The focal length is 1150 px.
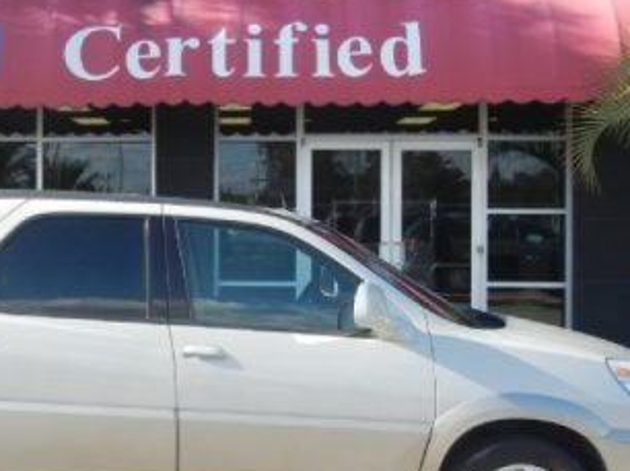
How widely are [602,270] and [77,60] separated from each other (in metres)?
5.85

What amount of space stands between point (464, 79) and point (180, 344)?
21.0 ft

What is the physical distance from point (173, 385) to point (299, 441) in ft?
2.08

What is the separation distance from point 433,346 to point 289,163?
7.24 m

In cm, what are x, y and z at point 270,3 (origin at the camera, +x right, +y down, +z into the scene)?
(-45, -234, 1160)

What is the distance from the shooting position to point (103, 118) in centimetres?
1248

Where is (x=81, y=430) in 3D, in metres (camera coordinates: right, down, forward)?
(-1.10, 0.92, 5.35)

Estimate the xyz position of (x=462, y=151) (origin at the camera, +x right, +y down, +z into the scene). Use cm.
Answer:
(157, -91, 1264)

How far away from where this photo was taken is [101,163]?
1250 cm

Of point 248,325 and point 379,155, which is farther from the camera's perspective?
point 379,155

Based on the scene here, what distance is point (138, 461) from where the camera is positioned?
5375 mm

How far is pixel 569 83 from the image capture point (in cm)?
1116

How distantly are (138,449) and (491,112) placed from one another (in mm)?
8121

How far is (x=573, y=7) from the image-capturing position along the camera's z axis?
461 inches

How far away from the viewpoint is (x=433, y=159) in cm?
1261

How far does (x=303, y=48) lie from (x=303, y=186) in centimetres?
185

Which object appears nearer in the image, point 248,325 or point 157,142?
point 248,325

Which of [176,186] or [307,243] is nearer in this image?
[307,243]

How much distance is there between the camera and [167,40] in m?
11.2

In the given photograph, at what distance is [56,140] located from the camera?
12.5m

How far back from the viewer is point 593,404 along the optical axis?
555 centimetres
